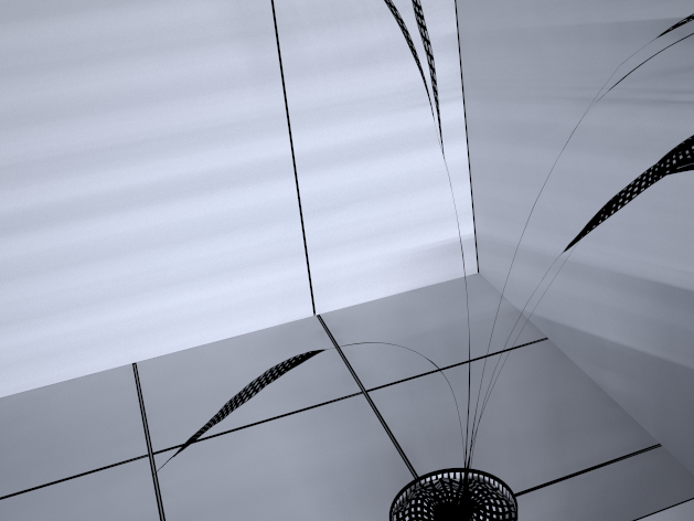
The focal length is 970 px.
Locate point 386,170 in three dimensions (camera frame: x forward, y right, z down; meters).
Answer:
(3.25, 0.13, -0.30)

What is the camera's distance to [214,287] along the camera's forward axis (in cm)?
323

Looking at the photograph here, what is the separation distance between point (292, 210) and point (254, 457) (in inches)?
33.1

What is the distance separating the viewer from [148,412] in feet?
9.77

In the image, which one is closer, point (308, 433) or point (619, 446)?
point (619, 446)

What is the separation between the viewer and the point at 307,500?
2518 millimetres

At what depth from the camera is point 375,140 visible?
3202mm

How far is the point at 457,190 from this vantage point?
3.36 metres

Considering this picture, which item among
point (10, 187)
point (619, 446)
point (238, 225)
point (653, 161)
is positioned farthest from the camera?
point (238, 225)

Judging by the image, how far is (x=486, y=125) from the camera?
10.2 ft

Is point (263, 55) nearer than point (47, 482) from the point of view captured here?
No

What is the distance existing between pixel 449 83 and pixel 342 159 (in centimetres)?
44

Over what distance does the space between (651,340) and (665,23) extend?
82 cm

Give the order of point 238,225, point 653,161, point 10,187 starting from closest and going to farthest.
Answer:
point 653,161, point 10,187, point 238,225

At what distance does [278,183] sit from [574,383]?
1.11 meters

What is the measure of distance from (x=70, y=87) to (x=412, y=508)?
1.72 metres

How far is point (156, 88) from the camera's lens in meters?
2.94

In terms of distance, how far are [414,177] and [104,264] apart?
1.03 meters

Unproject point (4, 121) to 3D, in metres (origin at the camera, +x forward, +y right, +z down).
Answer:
(2.85, -0.98, -0.40)

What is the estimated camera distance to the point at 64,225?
9.90ft

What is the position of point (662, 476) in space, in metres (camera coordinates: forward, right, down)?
(2.40, 0.76, 0.51)

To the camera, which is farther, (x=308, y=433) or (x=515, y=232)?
(x=515, y=232)

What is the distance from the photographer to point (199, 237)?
3.15 metres
